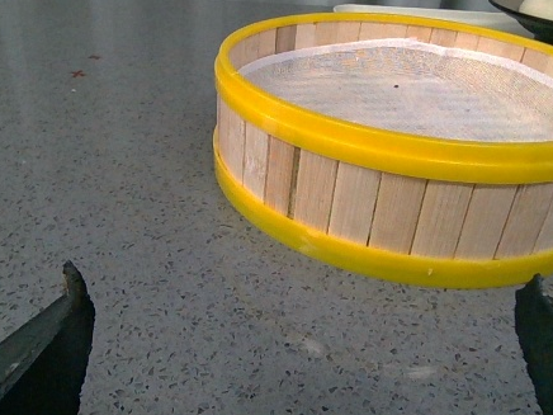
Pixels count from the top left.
- How far does the camera sit from the surface at (36, 188)?
- Somewhere near 0.263 meters.
- The surface at (70, 8) is how far from the camera?
- It's 0.639 meters away.
- What is the range offset of the surface at (535, 55) behind the surface at (490, 400)?
- Approximately 0.155 meters.
- For this photo, is the surface at (294, 223) or the surface at (466, 187) closer to the camera?
- The surface at (466, 187), it seems.
